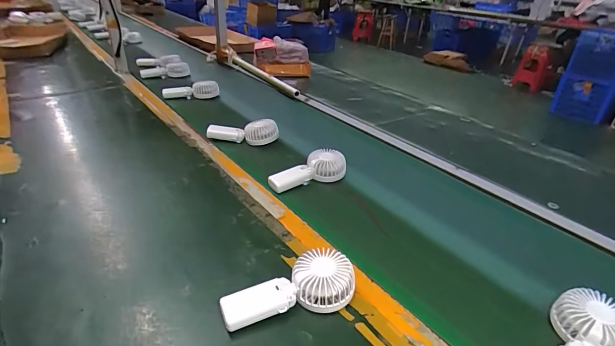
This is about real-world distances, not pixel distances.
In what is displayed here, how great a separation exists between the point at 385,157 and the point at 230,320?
0.624 metres

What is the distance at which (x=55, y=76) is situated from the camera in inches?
49.77

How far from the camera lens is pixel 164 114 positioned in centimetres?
100.2

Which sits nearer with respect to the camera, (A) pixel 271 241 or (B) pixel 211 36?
(A) pixel 271 241

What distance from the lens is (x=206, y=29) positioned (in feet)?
6.189

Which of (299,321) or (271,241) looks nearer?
(299,321)

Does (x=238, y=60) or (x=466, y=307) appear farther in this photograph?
(x=238, y=60)

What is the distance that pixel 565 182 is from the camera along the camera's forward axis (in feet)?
3.092

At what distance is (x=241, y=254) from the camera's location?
565mm

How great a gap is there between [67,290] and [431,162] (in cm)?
76.3

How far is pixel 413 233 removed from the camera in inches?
25.19

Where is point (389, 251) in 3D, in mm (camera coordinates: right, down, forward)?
(145, 138, 623)

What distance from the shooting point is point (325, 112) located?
3.753 ft

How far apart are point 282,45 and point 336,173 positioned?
0.873m

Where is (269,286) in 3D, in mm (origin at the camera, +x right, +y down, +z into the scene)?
(-51, 153, 474)

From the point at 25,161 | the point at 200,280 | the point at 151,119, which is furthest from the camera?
the point at 151,119

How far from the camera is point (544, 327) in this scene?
47.7 cm

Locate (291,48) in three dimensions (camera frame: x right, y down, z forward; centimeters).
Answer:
(-6.6, -51.1, 144.8)

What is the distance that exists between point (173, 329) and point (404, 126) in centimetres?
88.4

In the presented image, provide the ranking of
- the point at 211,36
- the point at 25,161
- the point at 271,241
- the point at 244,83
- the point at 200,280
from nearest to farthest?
the point at 200,280 → the point at 271,241 → the point at 25,161 → the point at 244,83 → the point at 211,36

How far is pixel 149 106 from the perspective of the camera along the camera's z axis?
105.2 centimetres

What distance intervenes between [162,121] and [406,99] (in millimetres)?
860

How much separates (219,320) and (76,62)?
1.482 meters
